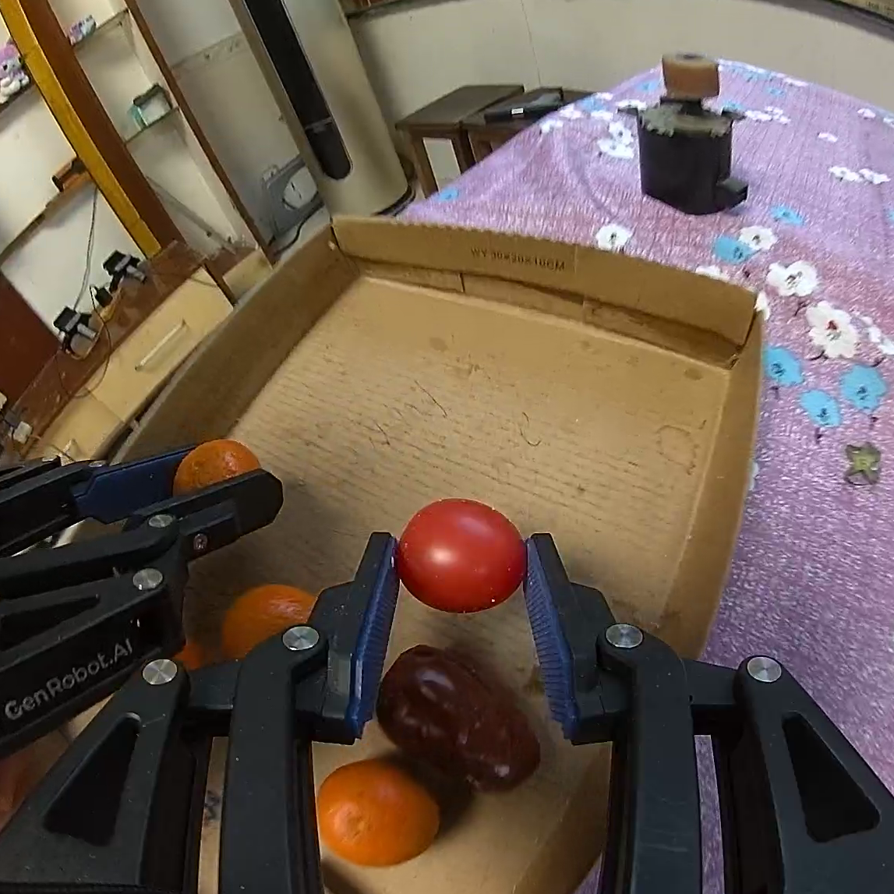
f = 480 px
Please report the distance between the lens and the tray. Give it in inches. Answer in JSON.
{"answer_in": 5.3}
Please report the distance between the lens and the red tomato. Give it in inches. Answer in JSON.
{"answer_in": 4.2}
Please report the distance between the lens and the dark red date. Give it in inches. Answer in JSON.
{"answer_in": 4.0}
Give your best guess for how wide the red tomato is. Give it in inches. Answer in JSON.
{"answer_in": 1.2}
